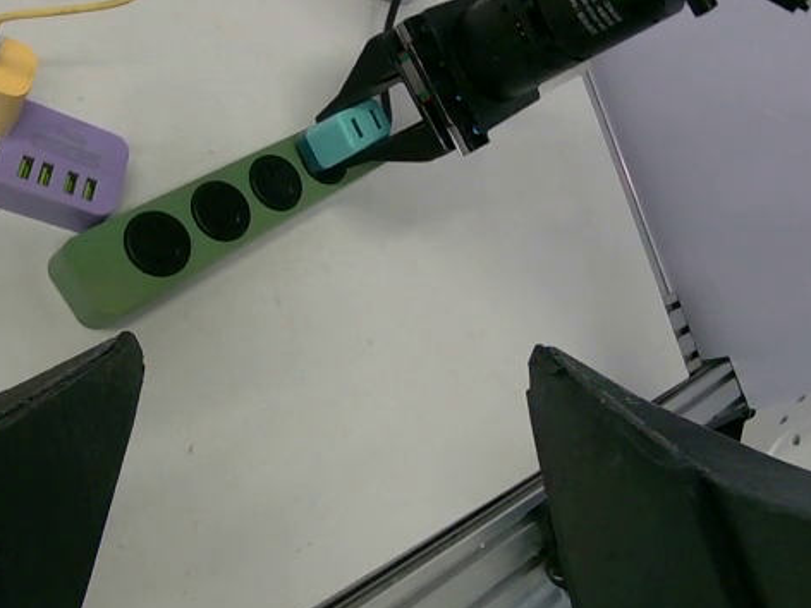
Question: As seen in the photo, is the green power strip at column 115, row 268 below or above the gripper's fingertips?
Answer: above

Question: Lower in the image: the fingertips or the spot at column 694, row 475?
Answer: the spot at column 694, row 475

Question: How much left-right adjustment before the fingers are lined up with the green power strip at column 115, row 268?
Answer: 0.121 metres left

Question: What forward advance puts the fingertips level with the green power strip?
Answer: 0.139 metres

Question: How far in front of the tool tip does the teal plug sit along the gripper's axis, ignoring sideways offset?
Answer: 0.239 metres

